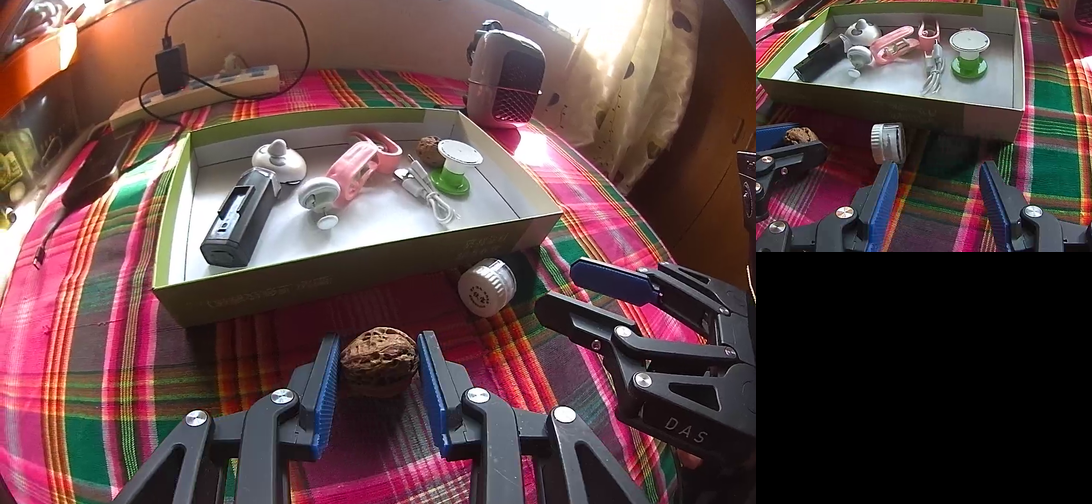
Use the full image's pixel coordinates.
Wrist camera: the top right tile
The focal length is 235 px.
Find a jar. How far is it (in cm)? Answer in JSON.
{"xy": [887, 143], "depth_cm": 13.9}
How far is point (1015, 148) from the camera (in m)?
0.16
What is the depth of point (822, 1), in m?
0.38
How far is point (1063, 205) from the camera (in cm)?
12.5
